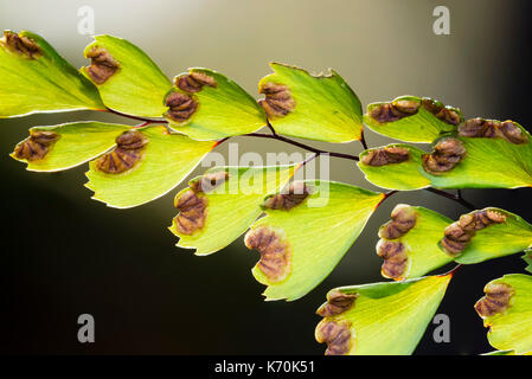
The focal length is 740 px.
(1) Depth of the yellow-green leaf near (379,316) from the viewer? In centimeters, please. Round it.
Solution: 6 centimeters.
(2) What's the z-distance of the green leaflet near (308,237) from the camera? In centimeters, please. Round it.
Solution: 6 centimeters.
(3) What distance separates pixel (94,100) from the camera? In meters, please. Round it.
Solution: 0.06 meters.
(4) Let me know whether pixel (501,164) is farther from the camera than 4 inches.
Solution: No.
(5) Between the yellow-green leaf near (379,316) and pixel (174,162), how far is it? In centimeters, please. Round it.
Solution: 2 centimeters.
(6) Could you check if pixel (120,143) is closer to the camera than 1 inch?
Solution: No.
